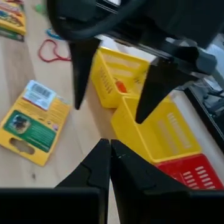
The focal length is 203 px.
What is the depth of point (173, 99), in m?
0.562
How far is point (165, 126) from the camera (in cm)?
40.3
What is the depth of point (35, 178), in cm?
23.2
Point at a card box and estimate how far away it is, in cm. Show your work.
Position in the image: (33, 122)
Edge pixels: (10, 108), (59, 136)
Span in the image = √((59 − 10)² + (136 − 108)²) = 56 px
True span ≈ 7.2 cm
Distance = focal length × true span ÷ span in the image = 203 × 7.2 ÷ 56 = 26.1 cm
